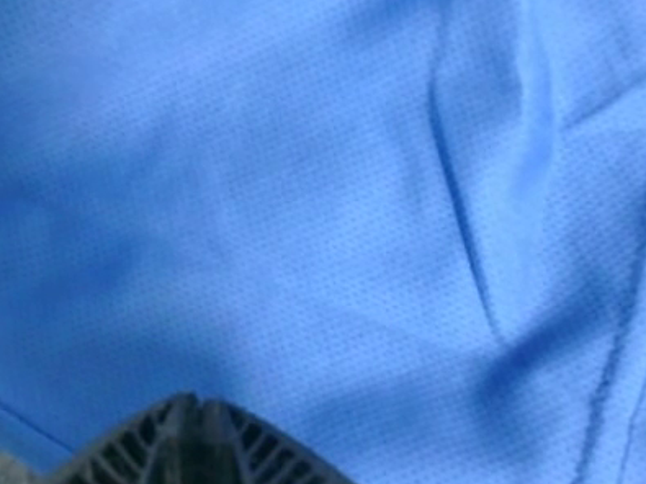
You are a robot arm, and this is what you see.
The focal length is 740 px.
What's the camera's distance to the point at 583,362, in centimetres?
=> 14.9 cm from the camera.
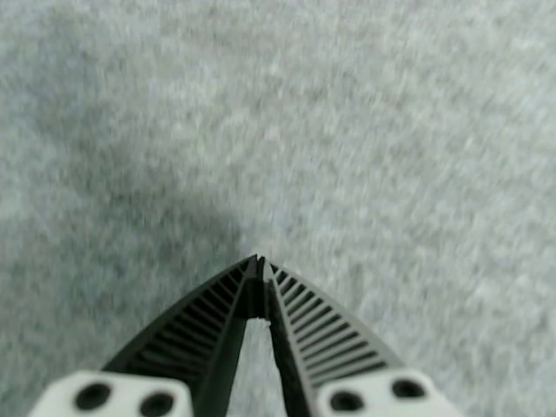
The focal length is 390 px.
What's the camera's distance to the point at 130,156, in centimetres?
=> 16.7 cm from the camera.
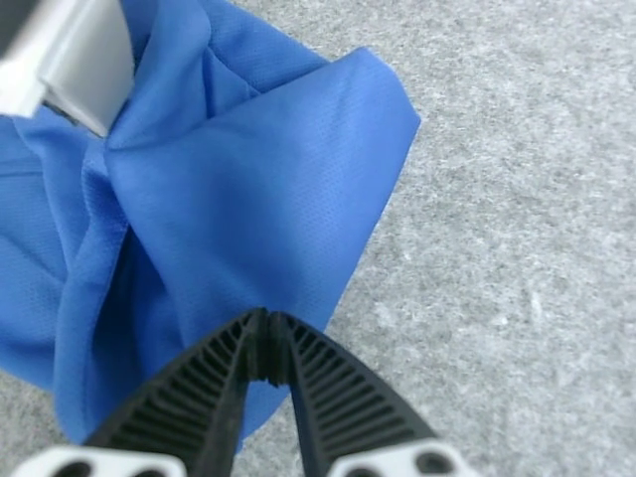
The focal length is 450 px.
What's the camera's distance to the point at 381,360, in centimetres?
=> 16.3 cm from the camera.
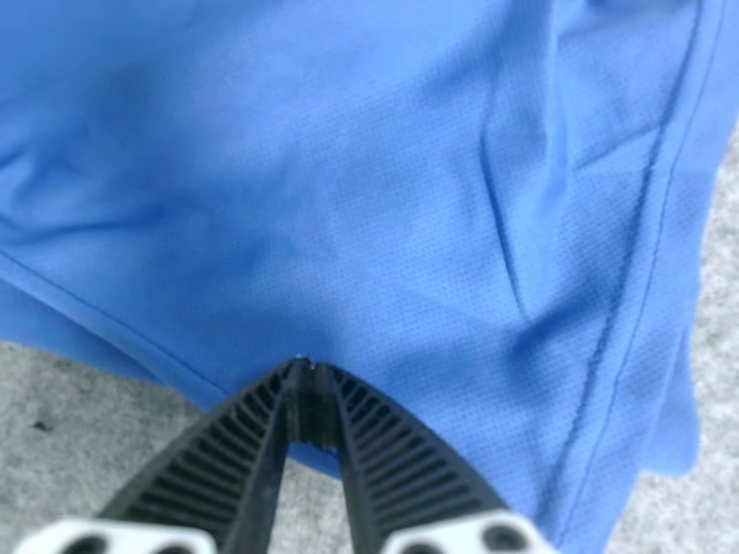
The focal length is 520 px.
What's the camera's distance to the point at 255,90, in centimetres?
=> 15.2 cm from the camera.
